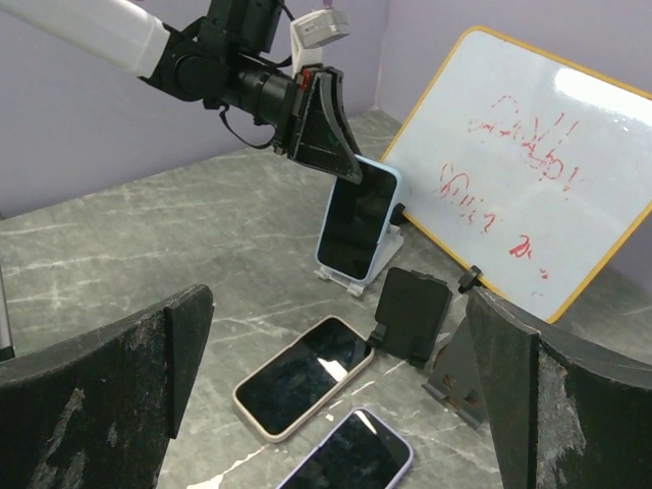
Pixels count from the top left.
Looking at the gripper, you'd find the blue-edged phone at (362, 203) off to the right in this shot.
Along the image's vertical axis, the blue-edged phone at (362, 203) is displaced from the phone stand at (346, 280) in this direction: up.
